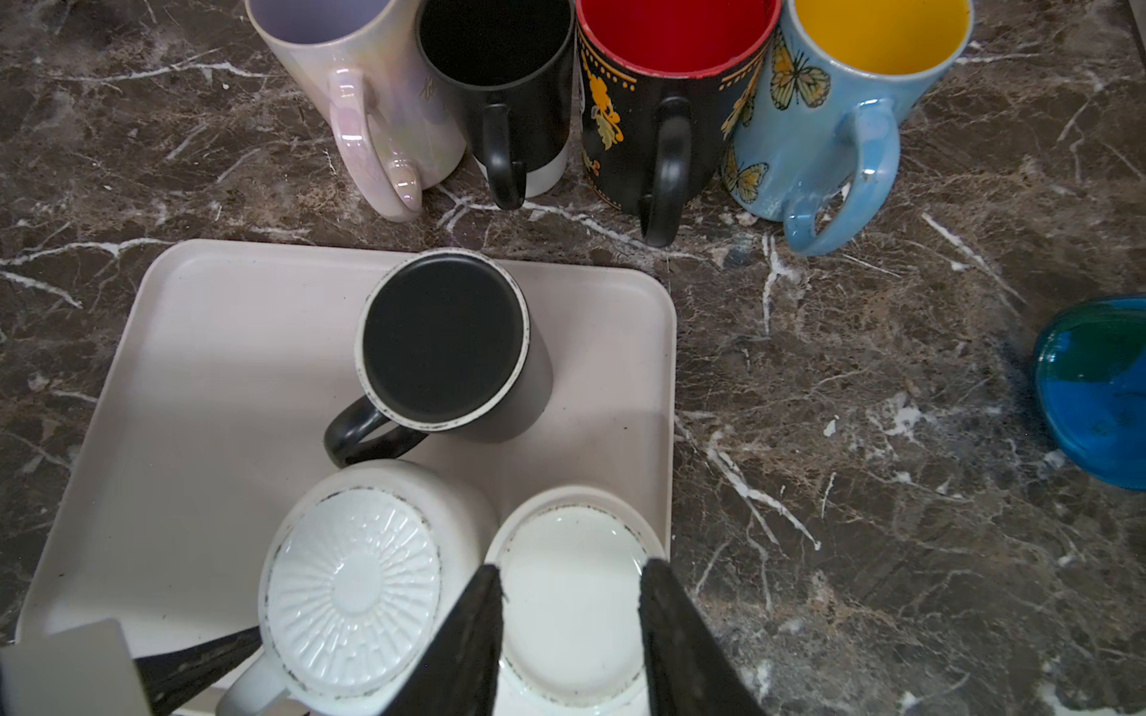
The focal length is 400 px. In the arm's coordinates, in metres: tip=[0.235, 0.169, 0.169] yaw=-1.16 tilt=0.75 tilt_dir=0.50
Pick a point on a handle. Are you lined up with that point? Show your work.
Handle: pixel (384, 177)
Going straight down, the gripper lands at: (582, 536)
Gap right in the image ≈ -0.112 m
Gap up in the image ≈ 0.176 m
Image right, in the arm's axes = (cos(yaw), sin(yaw)) = (cos(-1.16), sin(-1.16)) = (0.399, -0.917)
Image up, in the arm's axes = (-sin(yaw), cos(yaw)) = (0.917, 0.399)
Move = gap right × image right + gap up × image up = -0.112 × (0.399, -0.917) + 0.176 × (0.917, 0.399) = (0.117, 0.173) m
Target = tip + move = (0.235, 0.169) + (0.117, 0.173) = (0.352, 0.342) m
Distance to move = √(0.117² + 0.173²) = 0.209 m
Lined up (within 0.02 m)? 0.209 ≥ 0.02, so no
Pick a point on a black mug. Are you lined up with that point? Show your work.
Black mug: pixel (451, 356)
Going straight down, the gripper lands at: (582, 536)
Gap right in the image ≈ -0.056 m
Gap up in the image ≈ 0.070 m
Image right, in the arm's axes = (cos(yaw), sin(yaw)) = (cos(-1.16), sin(-1.16)) = (0.399, -0.917)
Image up, in the arm's axes = (-sin(yaw), cos(yaw)) = (0.917, 0.399)
Move = gap right × image right + gap up × image up = -0.056 × (0.399, -0.917) + 0.070 × (0.917, 0.399) = (0.042, 0.079) m
Target = tip + move = (0.235, 0.169) + (0.042, 0.079) = (0.277, 0.248) m
Distance to move = √(0.042² + 0.079²) = 0.089 m
Lined up (within 0.02 m)? 0.089 ≥ 0.02, so no
